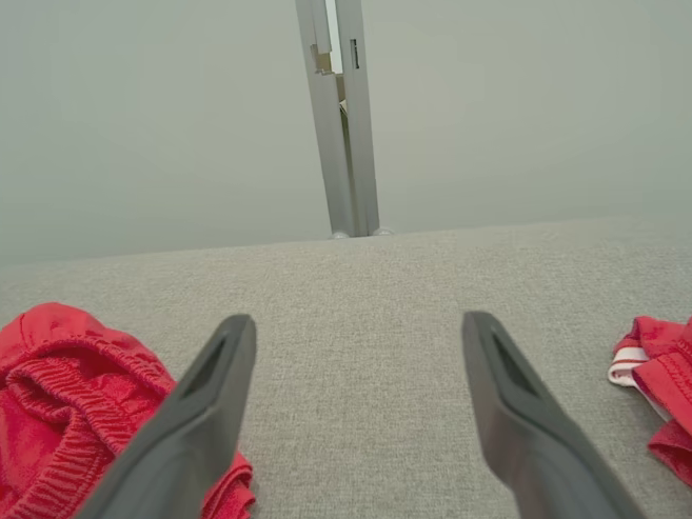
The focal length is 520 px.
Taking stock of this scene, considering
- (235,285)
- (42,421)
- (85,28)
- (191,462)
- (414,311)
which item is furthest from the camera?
(85,28)

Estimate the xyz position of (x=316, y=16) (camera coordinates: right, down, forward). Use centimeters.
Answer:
(-3.6, -30.0, 65.5)

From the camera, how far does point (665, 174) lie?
696 mm

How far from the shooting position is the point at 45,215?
80.9cm

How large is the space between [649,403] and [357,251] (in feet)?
0.834

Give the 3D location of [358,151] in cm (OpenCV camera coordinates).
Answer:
(1.8, -15.0, 72.9)

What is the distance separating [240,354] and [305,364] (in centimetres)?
21.0

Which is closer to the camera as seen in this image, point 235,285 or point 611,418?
point 611,418

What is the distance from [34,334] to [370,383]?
169 mm

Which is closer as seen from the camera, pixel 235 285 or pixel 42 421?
pixel 42 421

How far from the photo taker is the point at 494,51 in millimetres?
650

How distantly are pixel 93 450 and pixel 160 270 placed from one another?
10.66 inches

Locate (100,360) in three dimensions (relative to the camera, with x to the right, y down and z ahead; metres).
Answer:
(-0.108, 0.045, 0.226)

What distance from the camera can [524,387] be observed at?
8.7 centimetres

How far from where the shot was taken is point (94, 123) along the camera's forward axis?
735mm

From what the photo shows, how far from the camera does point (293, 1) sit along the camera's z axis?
64.6 centimetres

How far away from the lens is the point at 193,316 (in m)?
0.365

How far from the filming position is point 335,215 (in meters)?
0.775

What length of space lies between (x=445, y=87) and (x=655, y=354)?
19.77 inches

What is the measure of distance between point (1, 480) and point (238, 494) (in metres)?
0.096

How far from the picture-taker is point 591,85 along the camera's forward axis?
656 millimetres

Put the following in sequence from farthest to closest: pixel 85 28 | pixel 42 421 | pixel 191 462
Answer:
pixel 85 28 > pixel 42 421 > pixel 191 462
